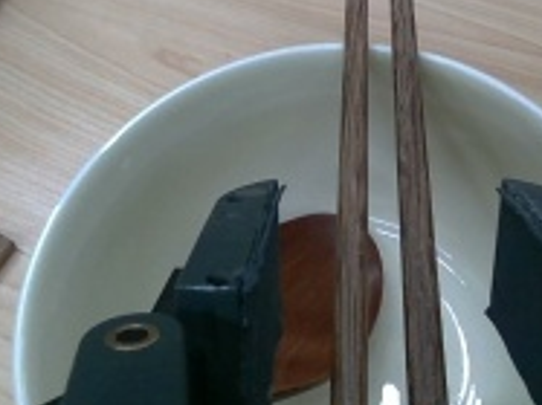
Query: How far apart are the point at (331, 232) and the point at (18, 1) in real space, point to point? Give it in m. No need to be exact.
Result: 0.19 m.
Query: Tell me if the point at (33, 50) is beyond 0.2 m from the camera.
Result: Yes.
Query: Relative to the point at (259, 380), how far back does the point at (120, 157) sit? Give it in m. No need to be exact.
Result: 0.06 m.
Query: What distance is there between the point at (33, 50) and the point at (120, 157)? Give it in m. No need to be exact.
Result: 0.15 m.
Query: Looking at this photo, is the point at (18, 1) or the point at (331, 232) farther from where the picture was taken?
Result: The point at (18, 1).
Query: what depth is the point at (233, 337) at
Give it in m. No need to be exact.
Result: 0.07 m.
